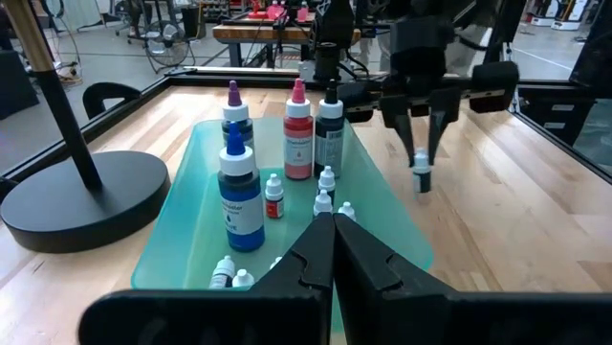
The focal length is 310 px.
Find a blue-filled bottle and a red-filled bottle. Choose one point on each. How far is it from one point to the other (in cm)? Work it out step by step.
Blue-filled bottle: pixel (239, 172), depth: about 24.7 cm
Red-filled bottle: pixel (298, 119), depth: about 35.5 cm
Offset in the image plane: about 7.6 cm
Depth offset = 35.5 - 24.7 = 10.8 cm
Straight-line distance = sqrt(offset in the image plane^2 + depth offset^2) = sqrt(7.6^2 + 10.8^2) = 13.2 cm
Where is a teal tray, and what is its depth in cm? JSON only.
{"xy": [185, 248], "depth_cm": 27.8}
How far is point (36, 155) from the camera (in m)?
0.388
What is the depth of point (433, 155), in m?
0.317
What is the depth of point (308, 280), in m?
0.062
